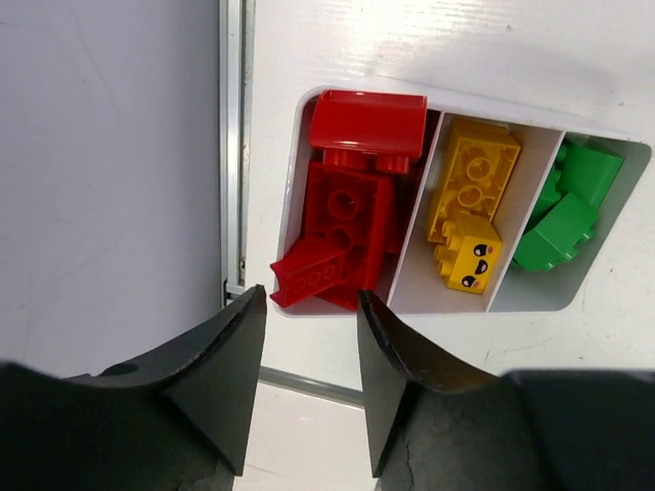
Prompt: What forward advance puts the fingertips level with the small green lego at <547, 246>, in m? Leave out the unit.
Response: 0.047

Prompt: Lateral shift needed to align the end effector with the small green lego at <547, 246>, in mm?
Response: 115 to the right

